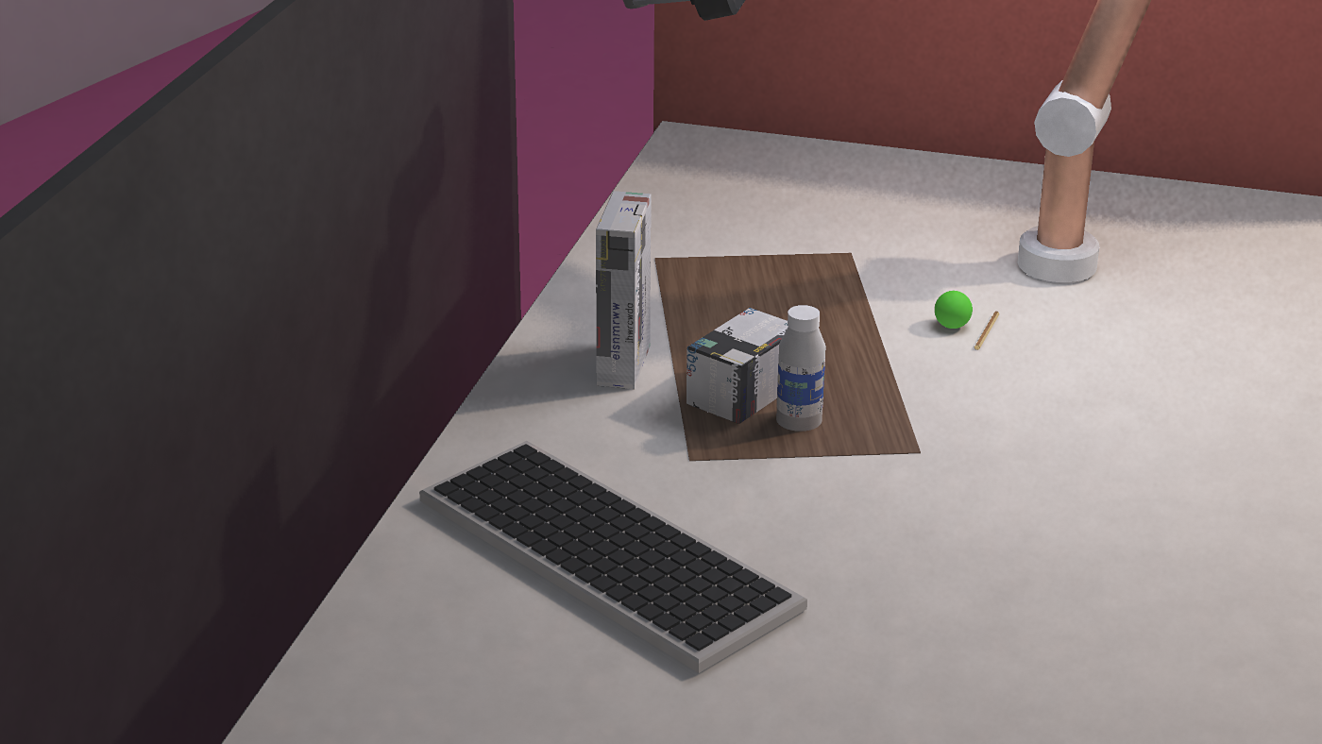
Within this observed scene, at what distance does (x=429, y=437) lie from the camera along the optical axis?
8.920 ft

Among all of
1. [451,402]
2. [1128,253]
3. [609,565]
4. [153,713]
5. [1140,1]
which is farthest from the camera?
[451,402]

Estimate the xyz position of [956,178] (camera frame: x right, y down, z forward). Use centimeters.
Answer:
(35.4, -23.2, 265.7)

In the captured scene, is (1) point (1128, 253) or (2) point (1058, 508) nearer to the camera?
(2) point (1058, 508)

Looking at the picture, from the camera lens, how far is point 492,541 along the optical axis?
76.84 inches

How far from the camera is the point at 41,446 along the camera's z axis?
1.787 m

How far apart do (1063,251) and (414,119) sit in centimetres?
74.3

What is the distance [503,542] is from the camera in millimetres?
1940

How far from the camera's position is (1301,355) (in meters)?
2.278

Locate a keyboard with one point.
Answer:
[615,555]

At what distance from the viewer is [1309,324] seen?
2339mm

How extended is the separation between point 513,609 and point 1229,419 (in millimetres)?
755

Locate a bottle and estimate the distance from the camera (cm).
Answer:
[801,371], 210.2 cm

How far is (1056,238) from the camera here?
7.895 feet

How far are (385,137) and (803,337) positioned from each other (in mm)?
601

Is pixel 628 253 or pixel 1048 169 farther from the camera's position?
pixel 1048 169

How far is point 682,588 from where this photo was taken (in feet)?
6.145

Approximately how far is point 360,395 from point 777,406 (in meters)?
0.556

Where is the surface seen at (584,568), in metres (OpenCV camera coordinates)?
(-0.066, 0.169, 1.898)
